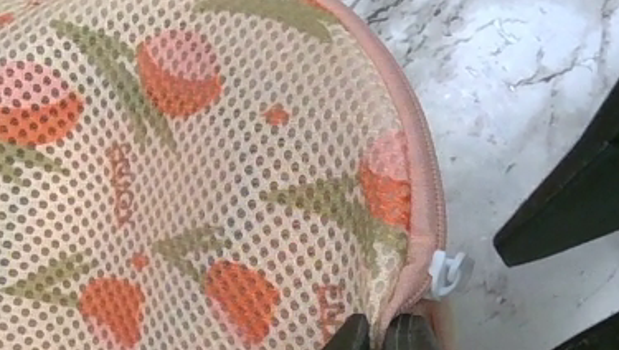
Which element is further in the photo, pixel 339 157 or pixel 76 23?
pixel 76 23

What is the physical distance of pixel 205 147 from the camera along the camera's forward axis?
168 mm

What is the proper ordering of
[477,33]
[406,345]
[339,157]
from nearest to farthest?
[406,345] → [339,157] → [477,33]

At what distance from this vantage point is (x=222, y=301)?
0.530ft

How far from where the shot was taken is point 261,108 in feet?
0.536

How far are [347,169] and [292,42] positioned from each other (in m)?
0.034

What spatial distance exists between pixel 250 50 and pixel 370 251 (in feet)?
0.185

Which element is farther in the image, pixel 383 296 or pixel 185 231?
pixel 185 231

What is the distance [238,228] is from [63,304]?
56 millimetres

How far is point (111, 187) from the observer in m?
0.182

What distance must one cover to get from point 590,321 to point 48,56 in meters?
0.189

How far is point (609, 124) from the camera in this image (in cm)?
13.9

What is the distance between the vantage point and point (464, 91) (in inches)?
10.49

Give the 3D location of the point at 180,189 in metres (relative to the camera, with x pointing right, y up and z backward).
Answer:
(-0.029, -0.004, -0.171)

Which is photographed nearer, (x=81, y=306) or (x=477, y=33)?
(x=81, y=306)

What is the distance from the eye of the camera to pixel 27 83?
0.617ft

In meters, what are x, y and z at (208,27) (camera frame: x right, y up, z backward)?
(-0.022, 0.034, -0.174)

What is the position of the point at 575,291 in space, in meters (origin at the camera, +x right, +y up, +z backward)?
(0.096, -0.042, -0.245)

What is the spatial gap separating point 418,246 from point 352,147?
0.026 m

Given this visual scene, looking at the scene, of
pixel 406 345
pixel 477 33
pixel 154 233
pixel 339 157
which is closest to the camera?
pixel 406 345

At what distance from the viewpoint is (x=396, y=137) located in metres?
0.146

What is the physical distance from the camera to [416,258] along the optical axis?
13.7 centimetres

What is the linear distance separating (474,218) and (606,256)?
51 mm
